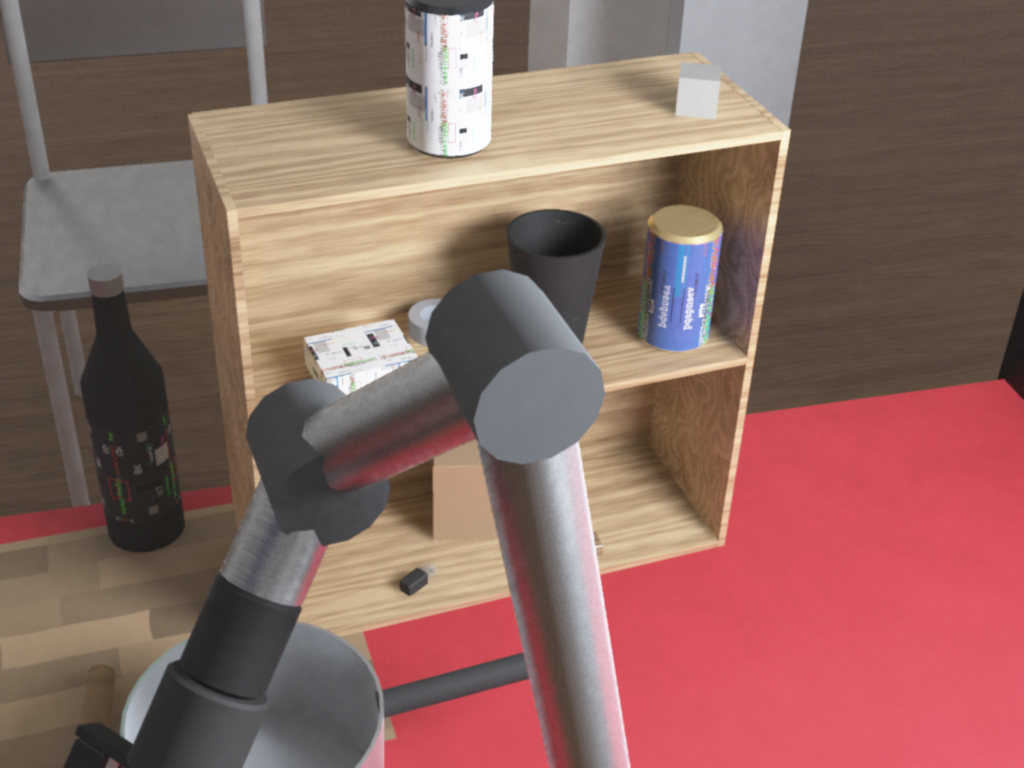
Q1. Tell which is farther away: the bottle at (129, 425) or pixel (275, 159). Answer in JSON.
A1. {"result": "bottle at (129, 425)"}

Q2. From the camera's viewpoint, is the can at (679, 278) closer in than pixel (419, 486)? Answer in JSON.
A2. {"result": true}

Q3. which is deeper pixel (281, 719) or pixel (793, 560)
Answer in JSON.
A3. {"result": "pixel (793, 560)"}

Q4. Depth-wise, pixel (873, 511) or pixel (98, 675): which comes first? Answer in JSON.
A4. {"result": "pixel (98, 675)"}

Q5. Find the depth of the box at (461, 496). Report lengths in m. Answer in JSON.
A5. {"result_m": 1.36}

